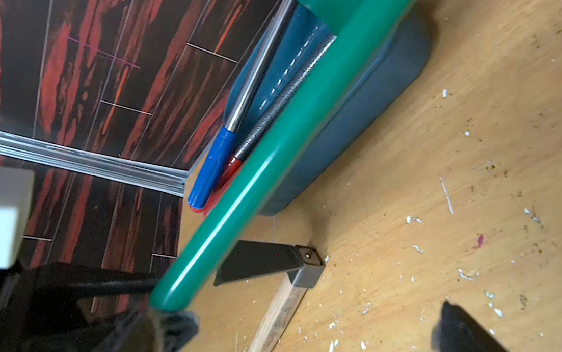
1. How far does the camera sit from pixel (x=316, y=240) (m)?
0.43
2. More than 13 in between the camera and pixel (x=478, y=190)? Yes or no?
No.
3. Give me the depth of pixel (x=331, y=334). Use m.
0.37
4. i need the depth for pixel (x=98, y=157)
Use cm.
94
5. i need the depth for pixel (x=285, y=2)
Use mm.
422
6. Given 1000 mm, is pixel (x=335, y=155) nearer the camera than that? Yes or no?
Yes.
